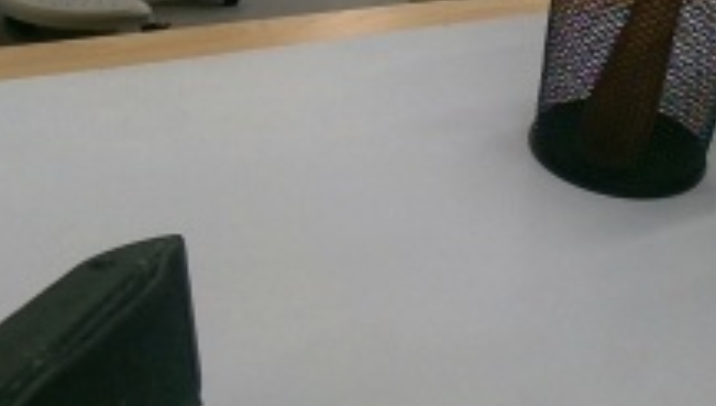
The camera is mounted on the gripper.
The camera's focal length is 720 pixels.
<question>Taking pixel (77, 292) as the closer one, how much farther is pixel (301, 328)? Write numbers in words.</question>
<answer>Six inches</answer>
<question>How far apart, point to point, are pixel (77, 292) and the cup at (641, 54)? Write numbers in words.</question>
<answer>Nine inches</answer>
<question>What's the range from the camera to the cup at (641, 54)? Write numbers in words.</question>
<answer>Ten inches</answer>
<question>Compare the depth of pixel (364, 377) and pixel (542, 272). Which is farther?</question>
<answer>Pixel (542, 272)</answer>
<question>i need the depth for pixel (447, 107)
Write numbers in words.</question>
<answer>Fourteen inches</answer>
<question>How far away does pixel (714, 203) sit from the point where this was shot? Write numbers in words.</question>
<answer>Eleven inches</answer>
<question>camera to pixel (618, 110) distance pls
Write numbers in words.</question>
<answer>Eleven inches</answer>
